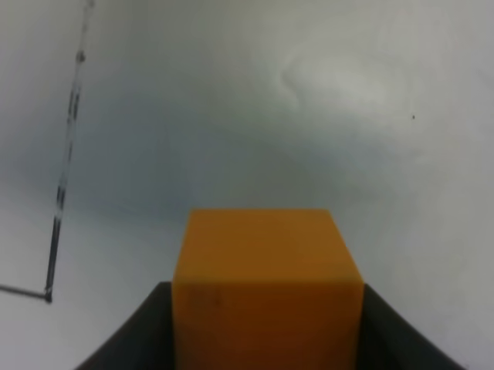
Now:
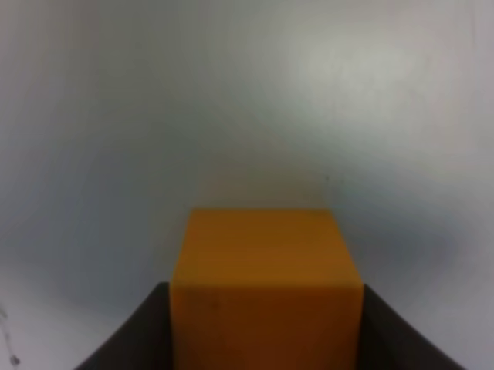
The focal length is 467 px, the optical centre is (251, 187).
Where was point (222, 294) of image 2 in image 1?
moved
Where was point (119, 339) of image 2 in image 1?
on the gripper
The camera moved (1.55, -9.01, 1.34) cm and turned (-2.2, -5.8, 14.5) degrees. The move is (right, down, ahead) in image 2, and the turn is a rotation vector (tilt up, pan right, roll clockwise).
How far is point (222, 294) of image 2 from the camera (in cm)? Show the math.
In image 1: it moved, so can't triangulate
Depth: about 10.2 cm
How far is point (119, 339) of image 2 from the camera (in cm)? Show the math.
In image 1: it moves with the camera, so can't triangulate
Depth: about 9.2 cm
